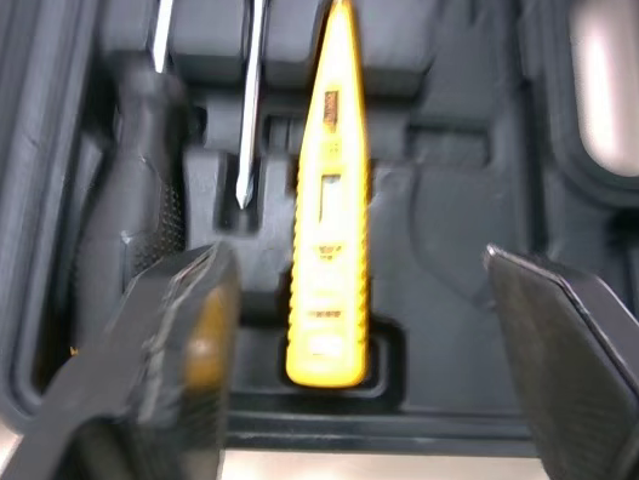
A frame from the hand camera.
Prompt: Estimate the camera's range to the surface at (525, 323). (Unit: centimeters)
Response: 8.3

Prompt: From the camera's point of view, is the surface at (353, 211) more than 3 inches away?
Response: yes

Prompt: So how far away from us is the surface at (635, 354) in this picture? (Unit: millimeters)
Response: 61

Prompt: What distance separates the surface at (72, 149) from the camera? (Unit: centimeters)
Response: 12.3

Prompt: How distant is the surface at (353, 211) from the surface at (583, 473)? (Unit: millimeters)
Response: 76

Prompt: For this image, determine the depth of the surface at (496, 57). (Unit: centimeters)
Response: 14.5

